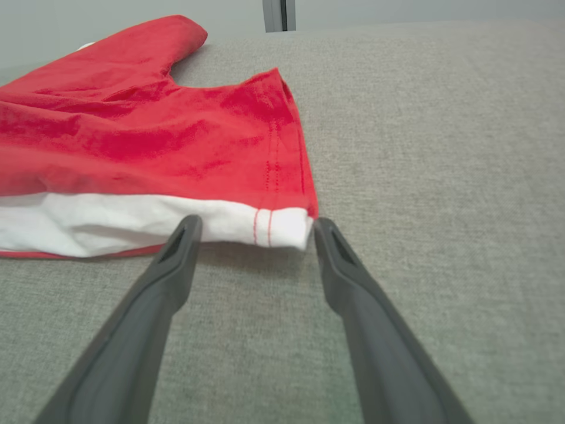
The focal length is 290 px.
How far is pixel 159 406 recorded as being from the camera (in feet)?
0.31

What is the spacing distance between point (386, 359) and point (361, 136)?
0.13 meters

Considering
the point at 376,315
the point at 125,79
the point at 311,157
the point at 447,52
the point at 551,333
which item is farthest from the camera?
the point at 447,52

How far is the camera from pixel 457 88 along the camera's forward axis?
0.20 metres

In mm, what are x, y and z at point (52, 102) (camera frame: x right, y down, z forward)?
(-160, -77, 183)

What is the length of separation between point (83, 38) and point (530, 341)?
89.1cm

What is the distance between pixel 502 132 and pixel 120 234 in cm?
20.8

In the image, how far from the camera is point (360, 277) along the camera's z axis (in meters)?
0.08

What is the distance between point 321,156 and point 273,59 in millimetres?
147

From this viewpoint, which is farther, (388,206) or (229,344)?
(388,206)

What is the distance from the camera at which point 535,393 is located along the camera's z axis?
0.09 meters

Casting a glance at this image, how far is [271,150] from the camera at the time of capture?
0.16 meters

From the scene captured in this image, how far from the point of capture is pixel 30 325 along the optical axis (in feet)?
0.38

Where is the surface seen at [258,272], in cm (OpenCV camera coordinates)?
(-1.1, 2.5, 12.2)

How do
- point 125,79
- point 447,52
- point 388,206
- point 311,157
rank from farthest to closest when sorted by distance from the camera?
1. point 447,52
2. point 125,79
3. point 311,157
4. point 388,206

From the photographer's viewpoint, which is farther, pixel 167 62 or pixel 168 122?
pixel 167 62

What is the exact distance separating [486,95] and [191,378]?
0.23m

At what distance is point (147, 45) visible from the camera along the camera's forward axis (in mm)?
235

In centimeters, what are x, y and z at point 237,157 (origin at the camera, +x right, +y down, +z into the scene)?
(-2.6, -3.1, 16.1)

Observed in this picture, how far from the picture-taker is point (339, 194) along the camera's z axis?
0.472ft

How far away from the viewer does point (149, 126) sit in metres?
0.17

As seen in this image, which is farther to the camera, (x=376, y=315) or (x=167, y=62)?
(x=167, y=62)

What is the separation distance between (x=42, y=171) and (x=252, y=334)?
128mm
